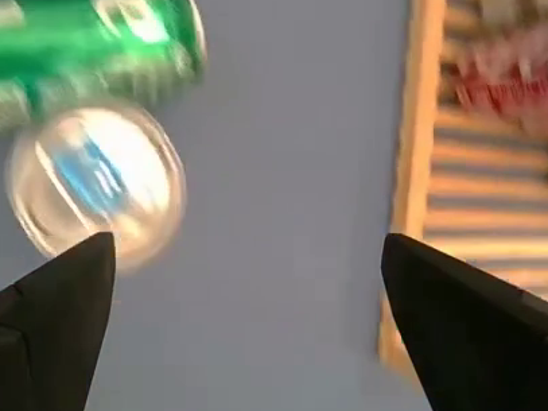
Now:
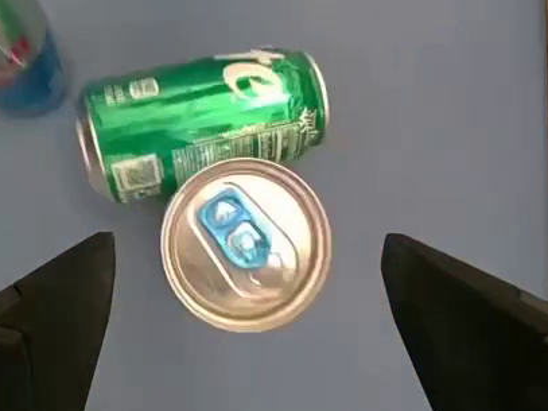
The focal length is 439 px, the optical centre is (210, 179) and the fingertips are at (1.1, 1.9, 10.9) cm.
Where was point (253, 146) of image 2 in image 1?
[127, 82]
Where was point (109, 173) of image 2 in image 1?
out of view
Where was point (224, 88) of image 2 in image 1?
[94, 18]
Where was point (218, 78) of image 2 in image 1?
[87, 8]
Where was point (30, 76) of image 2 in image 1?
out of view
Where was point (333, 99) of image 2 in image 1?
[209, 37]
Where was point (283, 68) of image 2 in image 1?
[158, 1]
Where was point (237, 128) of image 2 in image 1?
[109, 63]
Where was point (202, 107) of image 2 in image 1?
[70, 37]
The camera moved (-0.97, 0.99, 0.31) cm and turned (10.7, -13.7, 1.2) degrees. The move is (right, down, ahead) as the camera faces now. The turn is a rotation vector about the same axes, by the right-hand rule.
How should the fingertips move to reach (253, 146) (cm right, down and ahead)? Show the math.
In image 1: (127, 82)
Lens distortion: small
With the camera's turn undone = (127, 82) rotated by (-10.7, 13.7, -1.2) degrees = (233, 167)
Parallax in y = 167 - 146 = 21 px
Pixels from centre = 167 - 179 = -12 px
Depth = (focal length × move down - pixels from centre × move ahead) / parallax = (439 × 0.99 - (-12) × 0.31) / 21 = (434.61 - (-3.72)) / 21 = 438.33 / 21 = 20.9 cm
Right of the camera = (x - centre x) × depth / focal length = (253 - 210) × 20.9 / 439 = 2.0 cm
Down from the camera = (y - centre y) × depth / focal length = (146 - 179) × 20.9 / 439 = -1.6 cm
From the fingertips = (right, down, depth) - fingertips = (2.0, -1.6, 20.9) - (1.1, 1.9, 10.9) = (0.9, -3.5, 10.0) cm
Between the fingers? no
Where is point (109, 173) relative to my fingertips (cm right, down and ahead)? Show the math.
In image 1: out of view, so can't triangulate
Depth ≈ 19.3 cm
Right of the camera = (x - centre x) × depth / focal length = (109 - 210) × 19.3 / 439 = -4.4 cm
Down from the camera = (y - centre y) × depth / focal length = (173 - 179) × 19.3 / 439 = -0.3 cm
From the fingertips = (right, down, depth) - fingertips = (-4.4, -0.3, 19.3) - (1.1, 1.9, 10.9) = (-5.5, -2.2, 8.4) cm
Between the fingers? no
